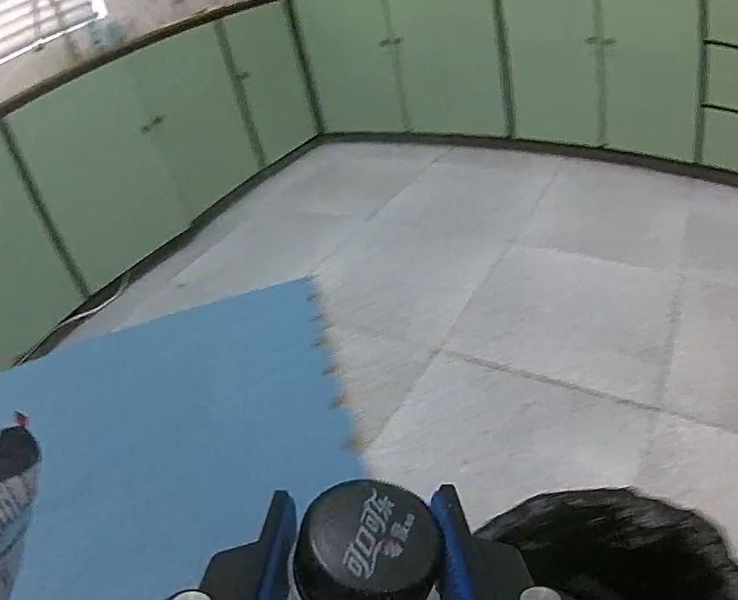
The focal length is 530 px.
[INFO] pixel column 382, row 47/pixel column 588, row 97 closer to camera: pixel column 588, row 97
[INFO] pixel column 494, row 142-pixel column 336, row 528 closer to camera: pixel column 336, row 528
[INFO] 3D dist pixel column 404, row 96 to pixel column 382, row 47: 0.23 metres
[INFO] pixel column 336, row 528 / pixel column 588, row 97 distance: 1.96 metres
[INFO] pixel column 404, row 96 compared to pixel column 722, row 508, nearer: pixel column 722, row 508
